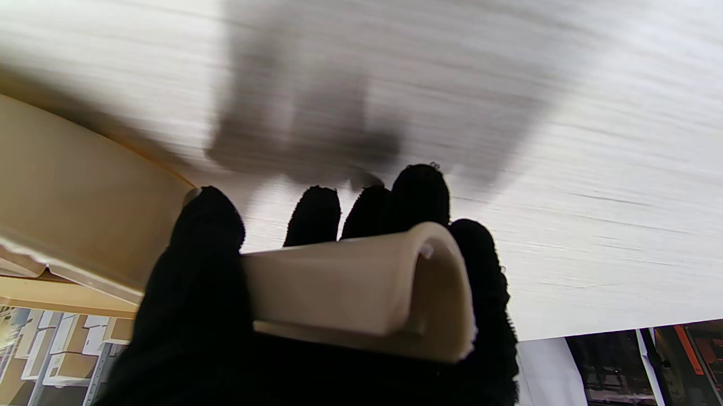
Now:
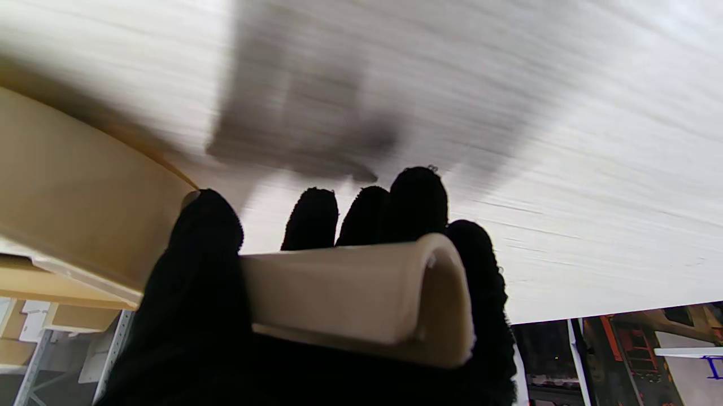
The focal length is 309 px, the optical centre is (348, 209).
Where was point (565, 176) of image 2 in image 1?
[701, 155]
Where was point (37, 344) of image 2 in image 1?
[98, 357]
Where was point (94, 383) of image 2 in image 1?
hidden
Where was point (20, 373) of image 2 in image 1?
[84, 385]
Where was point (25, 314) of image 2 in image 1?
[87, 329]
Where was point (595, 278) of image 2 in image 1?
[701, 280]
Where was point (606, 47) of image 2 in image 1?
out of view
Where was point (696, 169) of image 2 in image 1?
out of view
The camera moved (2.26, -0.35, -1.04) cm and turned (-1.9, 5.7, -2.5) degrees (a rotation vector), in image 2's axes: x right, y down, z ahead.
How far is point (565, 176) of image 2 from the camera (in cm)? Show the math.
Same point in image 1: (701, 155)
Lens distortion: too large to triangulate
Estimated depth ~ 12.3 cm
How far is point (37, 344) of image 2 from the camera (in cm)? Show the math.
Same point in image 1: (98, 357)
Lens distortion: too large to triangulate
Estimated depth ~ 64.6 cm
